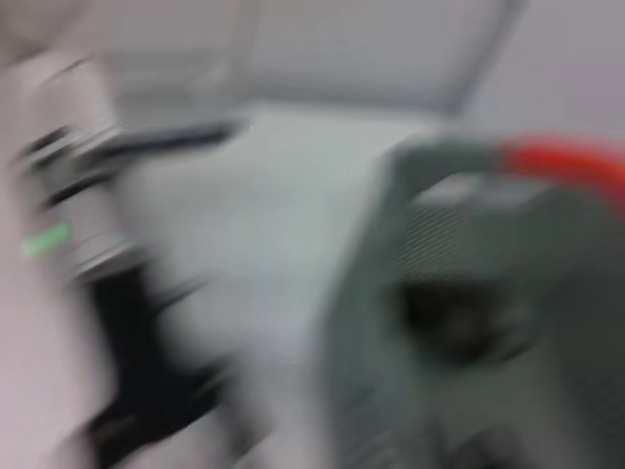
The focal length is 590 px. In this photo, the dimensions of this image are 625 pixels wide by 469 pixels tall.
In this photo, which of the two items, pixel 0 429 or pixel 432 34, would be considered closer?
pixel 0 429

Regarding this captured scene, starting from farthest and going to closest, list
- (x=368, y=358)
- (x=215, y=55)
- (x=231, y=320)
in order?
(x=215, y=55) → (x=231, y=320) → (x=368, y=358)

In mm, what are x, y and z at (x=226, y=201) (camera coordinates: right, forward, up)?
(-95, 609, 37)

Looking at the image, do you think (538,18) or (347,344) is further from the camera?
(538,18)

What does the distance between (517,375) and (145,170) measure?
0.420 metres

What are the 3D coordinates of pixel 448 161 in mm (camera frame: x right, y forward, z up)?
(99, 449, 58)

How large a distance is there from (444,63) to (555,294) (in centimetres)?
32.9

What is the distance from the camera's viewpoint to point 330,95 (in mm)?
756

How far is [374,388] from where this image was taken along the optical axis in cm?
39.7

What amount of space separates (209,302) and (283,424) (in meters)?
0.127

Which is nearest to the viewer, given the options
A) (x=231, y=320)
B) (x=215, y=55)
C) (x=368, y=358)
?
(x=368, y=358)

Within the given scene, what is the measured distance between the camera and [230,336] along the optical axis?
0.518 m

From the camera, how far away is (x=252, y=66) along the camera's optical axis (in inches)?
27.46

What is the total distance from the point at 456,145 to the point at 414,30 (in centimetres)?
31.8

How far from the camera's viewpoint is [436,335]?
55.9cm

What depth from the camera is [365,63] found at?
72.8 cm

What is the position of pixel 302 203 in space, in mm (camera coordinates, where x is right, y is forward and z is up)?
(-17, 633, 37)

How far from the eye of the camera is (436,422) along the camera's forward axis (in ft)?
1.714

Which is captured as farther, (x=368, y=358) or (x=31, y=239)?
(x=31, y=239)

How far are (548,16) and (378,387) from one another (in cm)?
50.0

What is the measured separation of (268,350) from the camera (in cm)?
51.9

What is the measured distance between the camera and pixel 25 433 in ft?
1.411

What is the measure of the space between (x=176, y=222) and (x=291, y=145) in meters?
0.177
